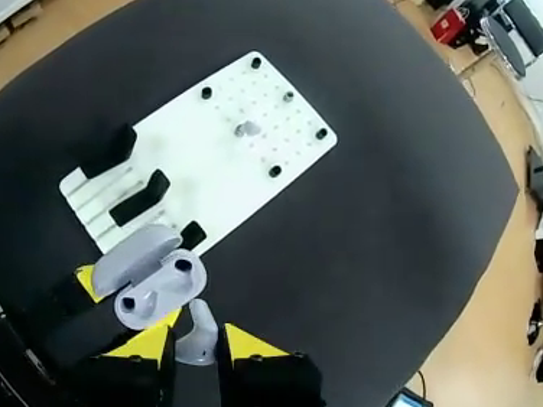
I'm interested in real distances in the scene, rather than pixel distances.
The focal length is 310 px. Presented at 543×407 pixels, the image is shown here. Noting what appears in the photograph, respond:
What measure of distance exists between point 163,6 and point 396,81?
367mm

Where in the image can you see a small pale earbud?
[197, 326]

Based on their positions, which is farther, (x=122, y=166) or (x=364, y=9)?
(x=364, y=9)

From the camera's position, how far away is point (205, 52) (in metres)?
0.35

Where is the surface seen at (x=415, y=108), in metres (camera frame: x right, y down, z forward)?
(0.234, -0.149, 0.433)

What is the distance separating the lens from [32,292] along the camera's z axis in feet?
0.82

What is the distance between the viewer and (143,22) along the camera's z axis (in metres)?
0.34

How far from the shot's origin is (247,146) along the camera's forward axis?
33.9cm

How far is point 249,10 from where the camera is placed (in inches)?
15.21

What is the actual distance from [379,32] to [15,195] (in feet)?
1.97

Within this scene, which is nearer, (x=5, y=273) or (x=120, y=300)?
(x=120, y=300)

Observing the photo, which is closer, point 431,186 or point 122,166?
point 122,166

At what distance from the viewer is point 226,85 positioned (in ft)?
1.14

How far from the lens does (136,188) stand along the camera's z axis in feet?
0.97

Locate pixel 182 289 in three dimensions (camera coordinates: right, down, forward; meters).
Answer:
(-0.041, 0.041, 0.136)

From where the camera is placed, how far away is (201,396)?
28.0cm

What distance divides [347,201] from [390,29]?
0.35m

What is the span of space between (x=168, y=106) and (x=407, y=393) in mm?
1033
